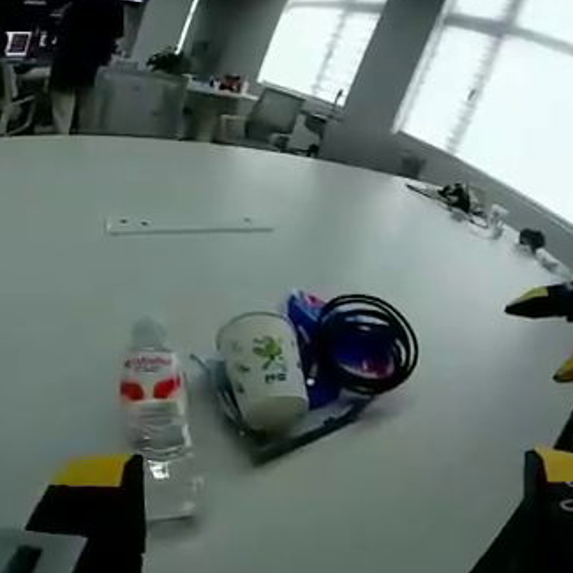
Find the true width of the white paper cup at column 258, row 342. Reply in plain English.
For the white paper cup at column 258, row 342, the width is 5.5 cm.
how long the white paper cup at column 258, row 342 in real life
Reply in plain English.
End to end, the white paper cup at column 258, row 342 spans about 9.7 cm.
